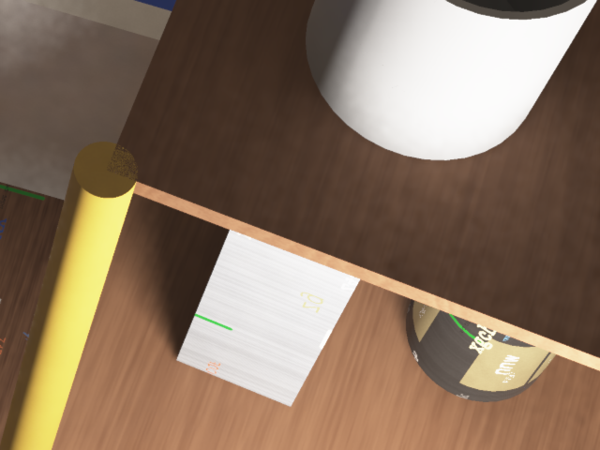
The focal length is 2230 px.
How distant is the spot at pixel 508,108 from the spot at pixel 245,138?
Options: 20.9 centimeters | 9.0 centimeters | 13.7 centimeters
-> 9.0 centimeters
Of the spot at pixel 245,138 and the spot at pixel 162,209, which has the smaller depth?
Options: the spot at pixel 162,209 | the spot at pixel 245,138
-> the spot at pixel 245,138
How far into the scene is the spot at pixel 224,416, counting from the camera?
Options: 200.3 centimeters | 100.9 centimeters
-> 100.9 centimeters
Say the depth of the spot at pixel 508,108.
Options: 27.2 centimeters | 16.3 centimeters | 45.3 centimeters | 75.3 centimeters
-> 75.3 centimeters
Depth-wise, the spot at pixel 549,321 or the spot at pixel 542,442: which comes first?
Options: the spot at pixel 542,442 | the spot at pixel 549,321
-> the spot at pixel 549,321
